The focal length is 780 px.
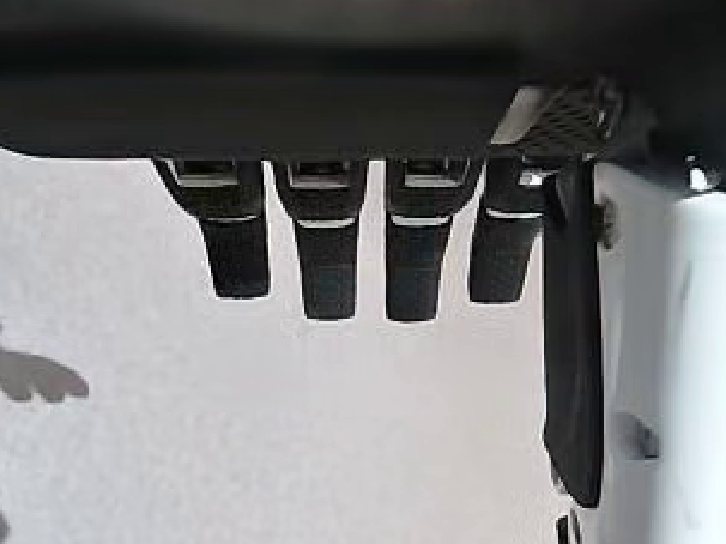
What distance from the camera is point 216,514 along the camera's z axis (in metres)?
0.631

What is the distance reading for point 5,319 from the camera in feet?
1.860

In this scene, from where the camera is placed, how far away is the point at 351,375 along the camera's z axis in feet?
2.488

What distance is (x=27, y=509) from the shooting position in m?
0.541

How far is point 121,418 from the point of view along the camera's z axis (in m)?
0.602

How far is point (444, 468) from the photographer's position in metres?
0.805

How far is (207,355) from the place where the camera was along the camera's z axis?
2.177ft

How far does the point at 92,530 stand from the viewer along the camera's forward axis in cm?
56.5
